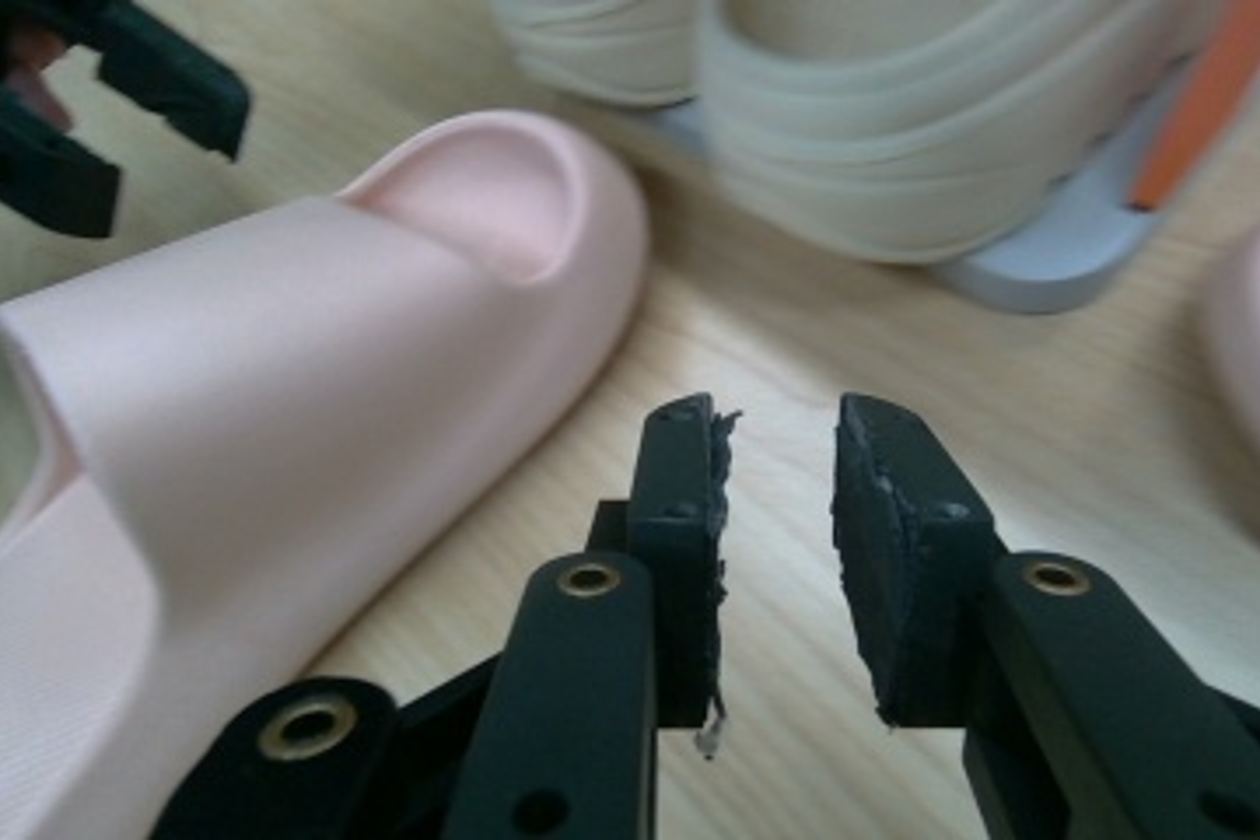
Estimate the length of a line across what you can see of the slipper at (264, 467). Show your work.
Physical size ≈ 9.1 cm
Edges: (76, 280), (381, 584)
Apparent size = √((381 − 76)² + (584 − 280)²) = 431 px
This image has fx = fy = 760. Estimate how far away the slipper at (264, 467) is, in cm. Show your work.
Depth = focal length × physical size ÷ apparent size = 760 × 9.1 ÷ 431 = 16.0 cm
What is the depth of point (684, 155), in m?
0.24
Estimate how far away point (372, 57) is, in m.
0.32
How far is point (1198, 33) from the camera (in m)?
0.18
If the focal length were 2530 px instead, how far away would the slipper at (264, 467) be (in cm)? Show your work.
Depth = focal length × physical size ÷ apparent size = 2530 × 9.1 ÷ 431 = 53.4 cm
